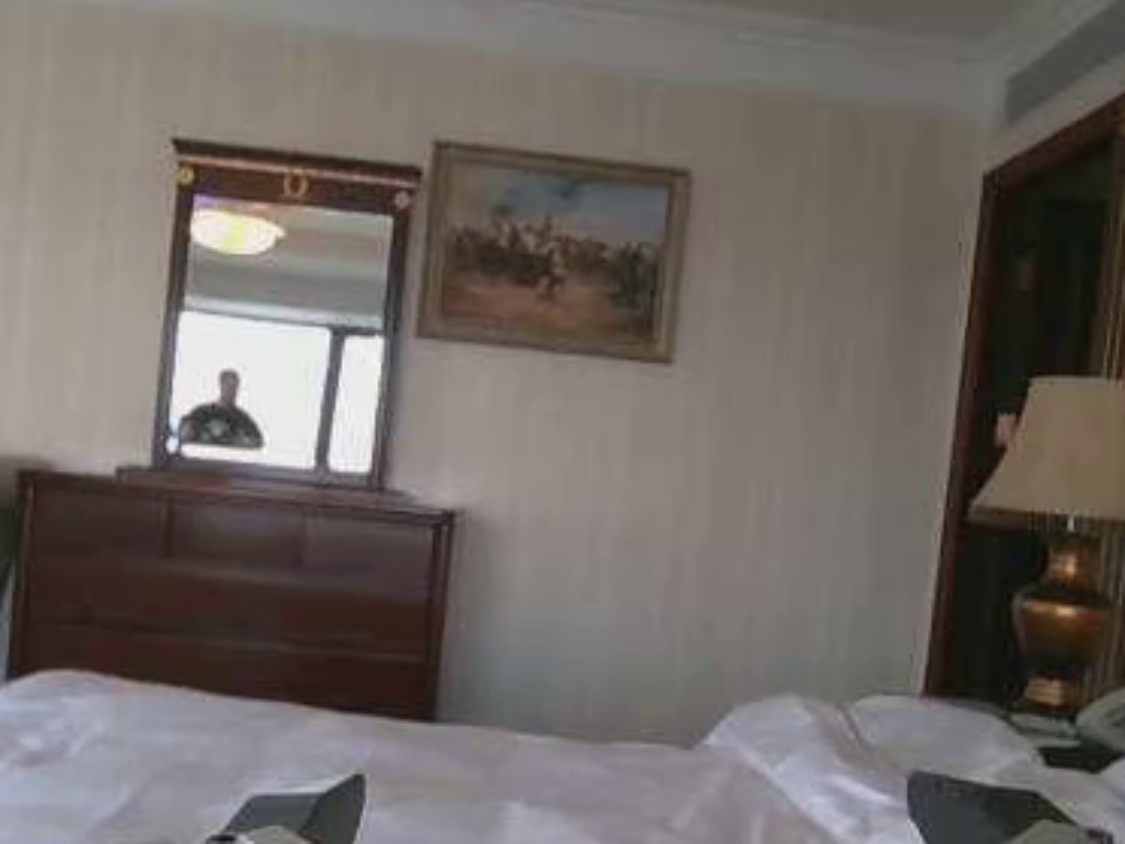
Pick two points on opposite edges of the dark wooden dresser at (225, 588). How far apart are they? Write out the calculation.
Actual size ≈ 112.2 cm
Edge pixels: (19, 569), (444, 609)
Size in pixels = √((444 - 19)² + (609 - 569)²) = 427 px
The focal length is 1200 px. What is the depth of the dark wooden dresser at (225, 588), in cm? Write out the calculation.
Distance = focal length · actual size / size in pixels = 1200 · 112.2 / 427 = 315.3 cm
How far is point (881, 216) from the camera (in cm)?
375.6
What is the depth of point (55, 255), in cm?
354.9
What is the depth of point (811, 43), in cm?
371.7
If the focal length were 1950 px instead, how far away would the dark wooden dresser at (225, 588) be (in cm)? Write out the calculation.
Distance = focal length · actual size / size in pixels = 1950 · 112.2 / 427 = 512.4 cm
